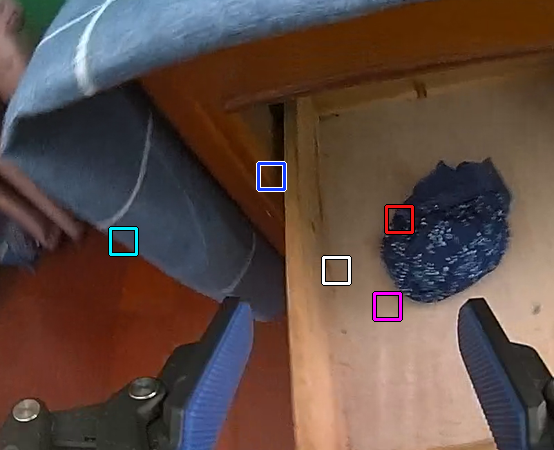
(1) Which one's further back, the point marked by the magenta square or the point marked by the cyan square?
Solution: point marked by the magenta square
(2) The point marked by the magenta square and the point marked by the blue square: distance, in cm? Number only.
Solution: 11.5
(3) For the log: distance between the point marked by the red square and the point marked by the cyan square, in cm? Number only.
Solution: 17.2
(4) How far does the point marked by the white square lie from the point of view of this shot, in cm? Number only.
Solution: 29.7
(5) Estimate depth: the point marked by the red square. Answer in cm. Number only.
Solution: 27.1
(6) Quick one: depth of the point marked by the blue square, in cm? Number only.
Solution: 27.1
